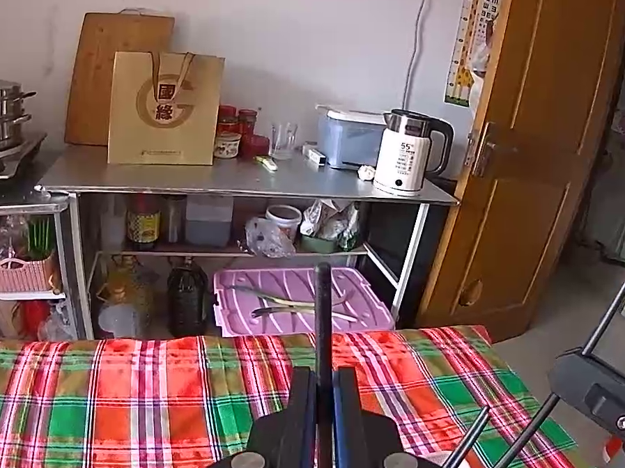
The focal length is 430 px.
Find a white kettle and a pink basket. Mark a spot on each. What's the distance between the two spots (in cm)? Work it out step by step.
White kettle: pixel (407, 137), depth: about 115.6 cm
Pink basket: pixel (12, 275), depth: about 91.1 cm
Gap in the image plane: about 112.7 cm
Depth gap = 115.6 - 91.1 = 24.5 cm
Total distance = sqrt(gap in the image plane^2 + depth gap^2) = sqrt(112.7^2 + 24.5^2) = 115.3 cm
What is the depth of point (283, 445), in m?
0.085
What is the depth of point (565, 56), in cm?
121.8
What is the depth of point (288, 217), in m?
1.562
